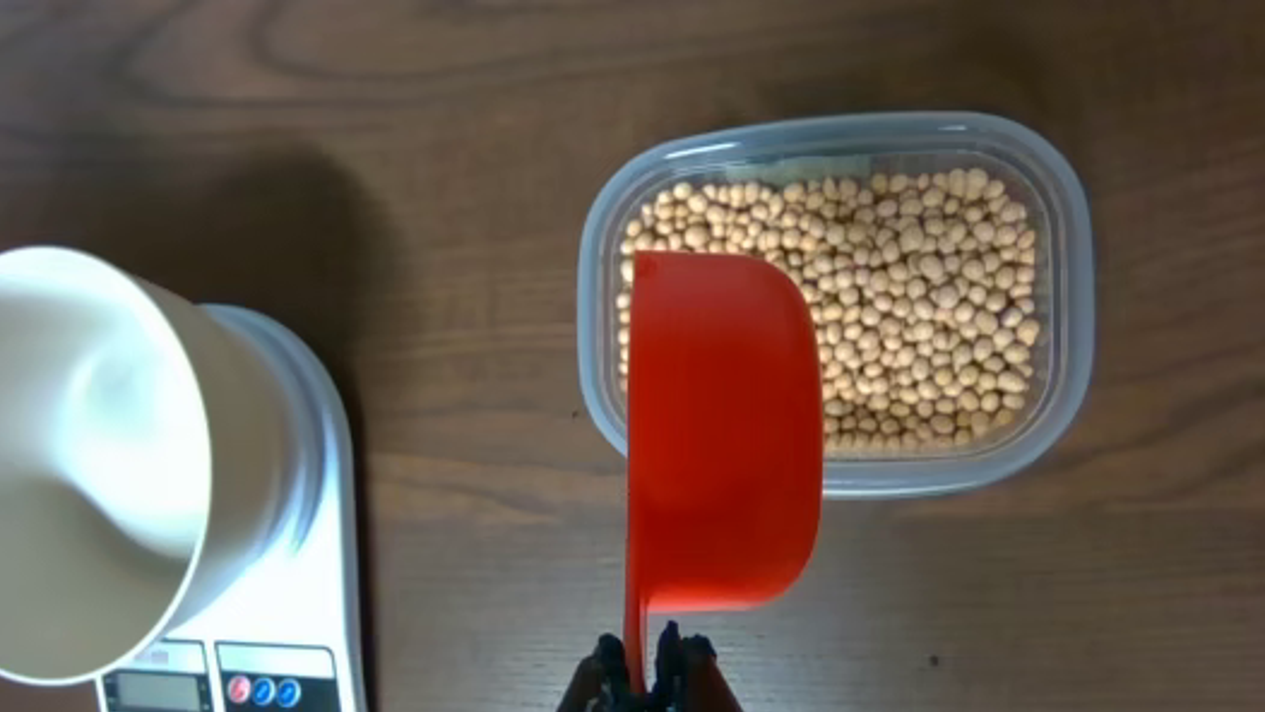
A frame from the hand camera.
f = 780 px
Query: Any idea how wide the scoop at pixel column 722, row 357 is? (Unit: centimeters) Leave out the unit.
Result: 2.6
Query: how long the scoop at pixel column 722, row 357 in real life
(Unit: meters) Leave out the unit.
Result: 0.050
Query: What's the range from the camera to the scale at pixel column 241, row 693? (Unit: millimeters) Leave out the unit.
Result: 372
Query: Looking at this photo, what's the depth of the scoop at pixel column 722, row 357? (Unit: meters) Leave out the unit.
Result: 0.104
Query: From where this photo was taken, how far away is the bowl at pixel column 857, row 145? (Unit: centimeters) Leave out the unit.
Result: 25.1
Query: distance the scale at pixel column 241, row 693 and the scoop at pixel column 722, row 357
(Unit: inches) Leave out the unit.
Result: 14.1
